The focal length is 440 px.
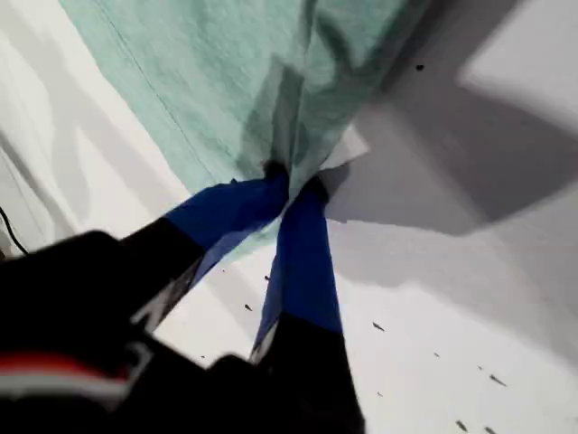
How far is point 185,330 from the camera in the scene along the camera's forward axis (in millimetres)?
298

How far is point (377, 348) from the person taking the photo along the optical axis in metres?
0.172

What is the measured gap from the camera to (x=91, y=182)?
279 mm

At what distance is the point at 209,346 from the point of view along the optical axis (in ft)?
0.933

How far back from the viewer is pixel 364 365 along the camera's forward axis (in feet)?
0.601

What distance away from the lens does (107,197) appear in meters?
0.275

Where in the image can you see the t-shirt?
(226, 72)

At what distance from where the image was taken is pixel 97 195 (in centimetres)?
28.4
